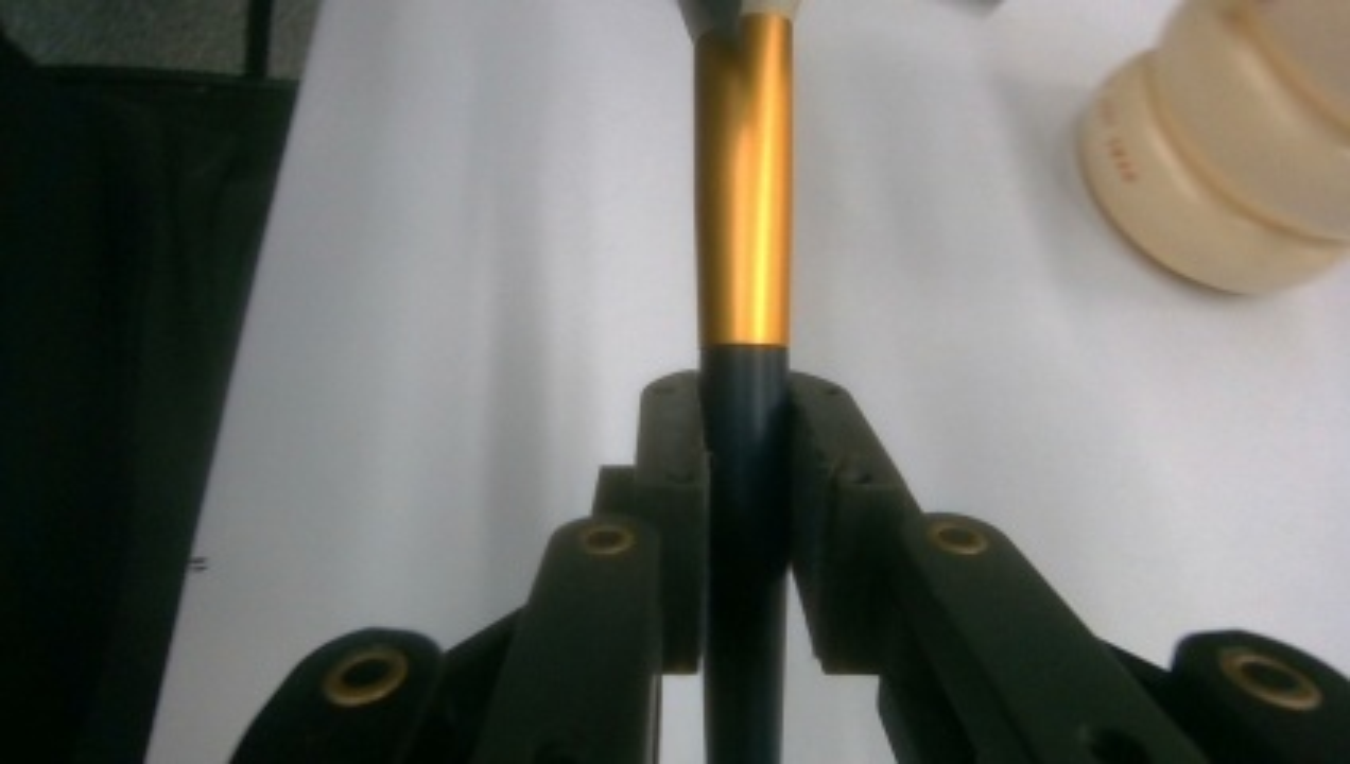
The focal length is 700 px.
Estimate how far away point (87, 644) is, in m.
0.154
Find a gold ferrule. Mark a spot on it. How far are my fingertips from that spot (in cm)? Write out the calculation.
Where the fingertips would meet: pixel (728, 423), depth ~ 11.2 cm
Gold ferrule: pixel (743, 68), depth ~ 8.4 cm
Forward = object depth - fingertip depth = 8.4 - 11.2 = -2.8 cm
Right of the fingertips ~ 0.0 cm
Down from the fingertips ~ -4.5 cm
Total distance = sqrt(forward**2 + right**2 + down**2) = sqrt((-2.8)**2 + 0.0**2 + (-4.5)**2) = 5.3 cm
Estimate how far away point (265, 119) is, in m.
0.313
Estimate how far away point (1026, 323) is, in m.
0.222
